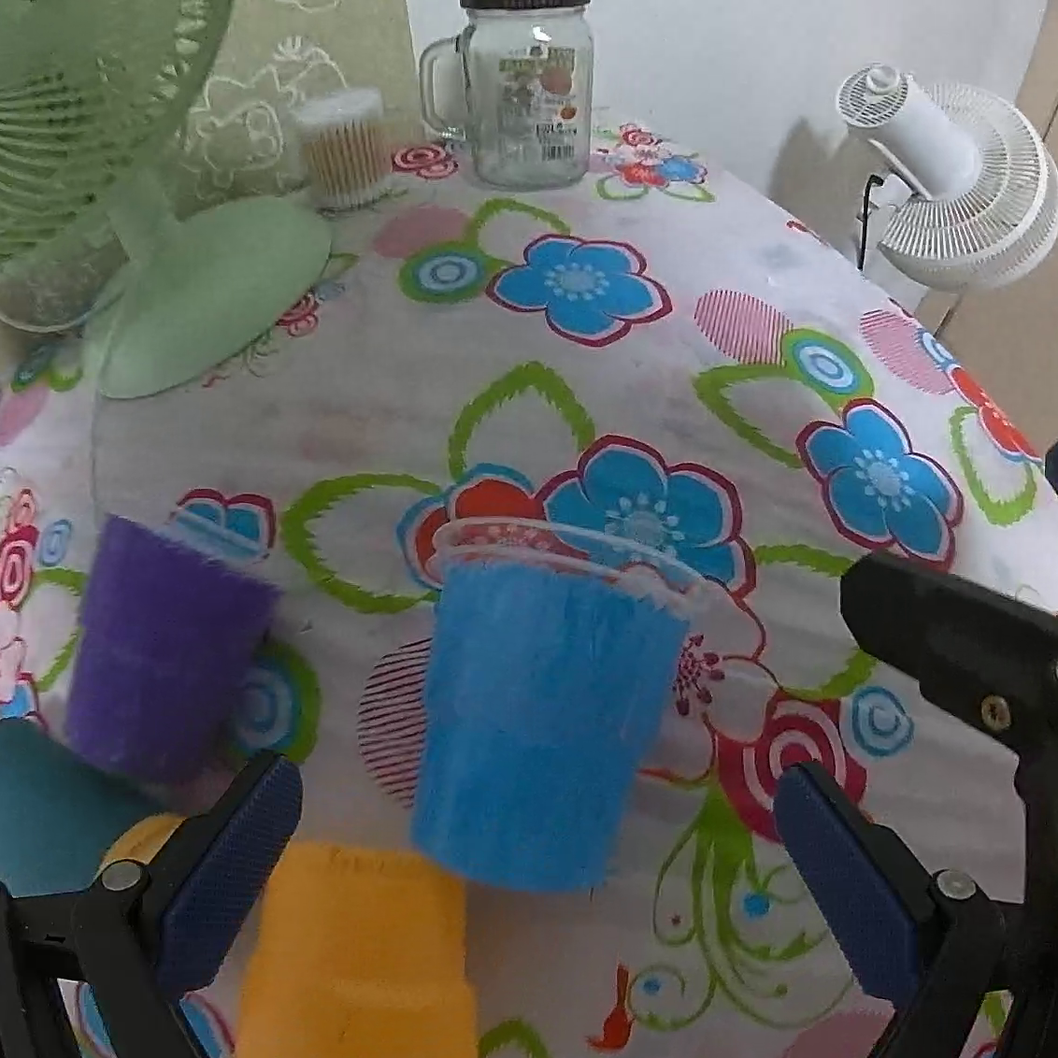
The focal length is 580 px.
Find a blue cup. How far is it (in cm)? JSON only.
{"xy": [537, 724], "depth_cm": 12.2}
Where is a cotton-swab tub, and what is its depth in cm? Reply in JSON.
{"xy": [347, 150], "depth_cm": 26.6}
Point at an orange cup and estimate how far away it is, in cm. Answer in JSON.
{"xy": [351, 966], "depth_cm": 10.5}
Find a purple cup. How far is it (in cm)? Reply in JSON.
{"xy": [164, 648], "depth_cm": 13.7}
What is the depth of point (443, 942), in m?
0.122
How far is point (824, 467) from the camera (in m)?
0.215
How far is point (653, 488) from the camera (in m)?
0.212
